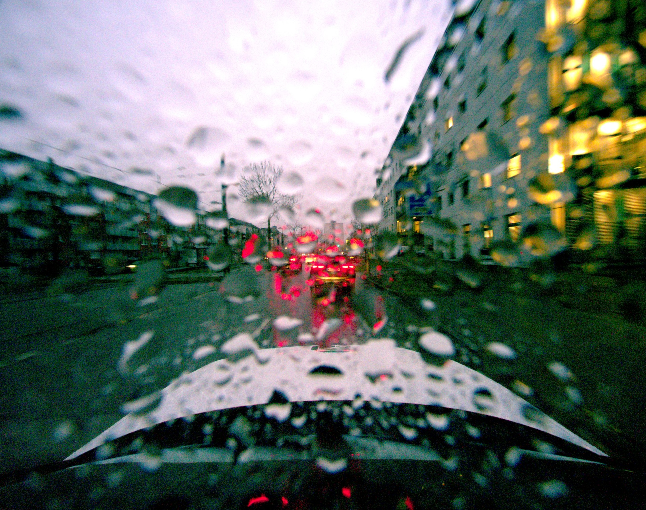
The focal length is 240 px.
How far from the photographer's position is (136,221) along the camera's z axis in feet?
165

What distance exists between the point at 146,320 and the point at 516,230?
61.7 feet

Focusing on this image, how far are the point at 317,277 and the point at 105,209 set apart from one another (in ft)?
178

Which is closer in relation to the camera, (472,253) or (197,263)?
(472,253)

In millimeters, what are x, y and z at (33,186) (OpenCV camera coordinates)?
(-40895, -9139, 33555)

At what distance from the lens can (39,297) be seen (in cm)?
913

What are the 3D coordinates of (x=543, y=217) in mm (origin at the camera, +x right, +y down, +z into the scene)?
(10974, -1831, 12306)

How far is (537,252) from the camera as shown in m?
12.7

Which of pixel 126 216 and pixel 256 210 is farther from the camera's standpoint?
pixel 126 216

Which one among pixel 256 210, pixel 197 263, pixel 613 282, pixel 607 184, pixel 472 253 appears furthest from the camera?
pixel 197 263

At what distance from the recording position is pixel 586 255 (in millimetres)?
12130

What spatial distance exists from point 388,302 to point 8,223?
161 feet

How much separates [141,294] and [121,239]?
4912cm

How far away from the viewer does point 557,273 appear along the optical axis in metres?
10.4

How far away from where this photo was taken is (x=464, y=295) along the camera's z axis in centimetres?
761

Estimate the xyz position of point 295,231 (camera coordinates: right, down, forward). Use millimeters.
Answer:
(-5355, -3708, 40624)

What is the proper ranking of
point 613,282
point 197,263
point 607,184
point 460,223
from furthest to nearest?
point 197,263, point 460,223, point 607,184, point 613,282

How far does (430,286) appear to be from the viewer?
9.34m

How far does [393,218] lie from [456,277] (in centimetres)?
3801

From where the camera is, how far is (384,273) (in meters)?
15.8

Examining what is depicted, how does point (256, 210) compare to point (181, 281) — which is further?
point (256, 210)

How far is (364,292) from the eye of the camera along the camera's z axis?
9.02 meters

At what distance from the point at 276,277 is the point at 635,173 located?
70.9 ft
